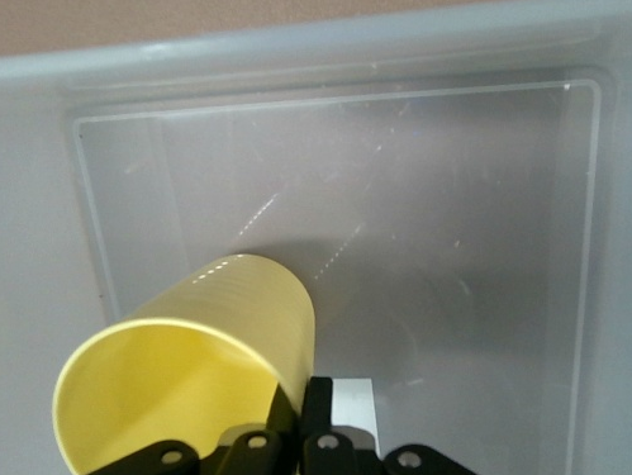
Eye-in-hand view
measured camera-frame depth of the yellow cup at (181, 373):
20.9 centimeters
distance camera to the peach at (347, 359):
not visible
